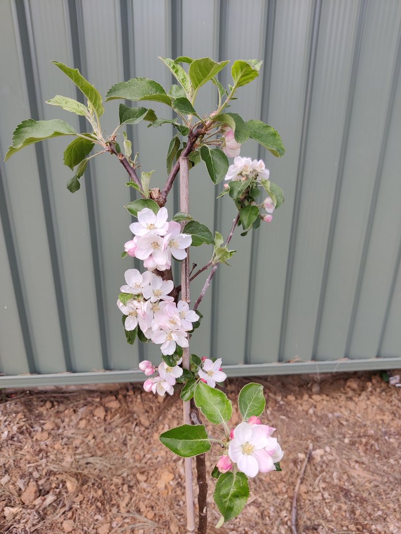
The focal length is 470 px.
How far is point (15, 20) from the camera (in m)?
0.90
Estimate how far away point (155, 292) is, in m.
0.57
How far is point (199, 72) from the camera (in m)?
0.48
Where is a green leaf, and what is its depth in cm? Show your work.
Position in the image: (37, 133)
Edge pixels: (7, 150), (68, 124)
Apparent size = sqrt((68 - 7)**2 + (150 - 124)**2) = 66 px
Real size ~ 7.2 cm
Distance from the camera = focal length * real size / apparent size = 470 * 7.2 / 66 = 51.3 cm
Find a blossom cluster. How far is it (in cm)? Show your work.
Position in the image: (176, 372)
Edge pixels: (145, 380), (224, 373)
Apparent size = sqrt((224 - 145)**2 + (380 - 373)**2) = 79 px
Real size ~ 11.1 cm
Distance from the camera = focal length * real size / apparent size = 470 * 11.1 / 79 = 66.0 cm
